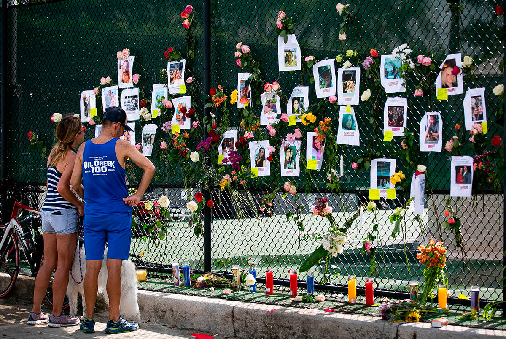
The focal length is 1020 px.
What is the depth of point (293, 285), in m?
9.414
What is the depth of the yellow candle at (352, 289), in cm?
888.3
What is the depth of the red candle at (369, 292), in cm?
867.2
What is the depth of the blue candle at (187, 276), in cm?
1046.1
